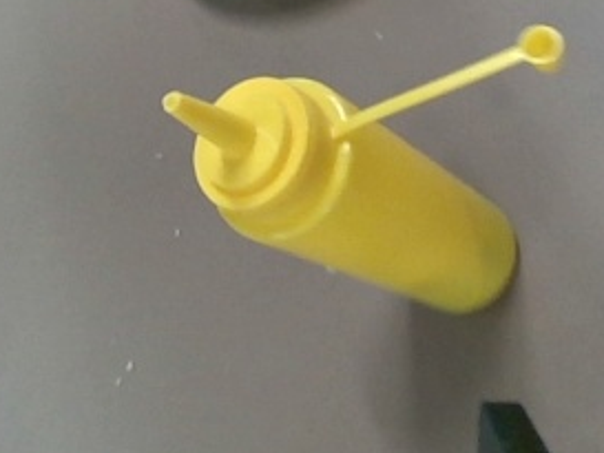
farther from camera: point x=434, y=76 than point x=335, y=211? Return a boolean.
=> true
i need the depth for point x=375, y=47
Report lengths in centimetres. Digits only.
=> 39.2
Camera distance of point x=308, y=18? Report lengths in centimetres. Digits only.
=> 41.6
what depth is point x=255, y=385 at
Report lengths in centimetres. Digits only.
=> 38.4
